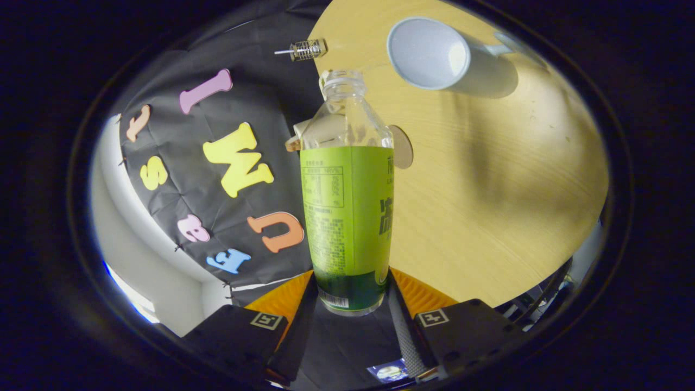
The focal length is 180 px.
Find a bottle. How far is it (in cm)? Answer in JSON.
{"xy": [346, 139], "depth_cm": 8.4}
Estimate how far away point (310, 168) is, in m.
0.090
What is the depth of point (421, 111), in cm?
23.4
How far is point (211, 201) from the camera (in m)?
0.739
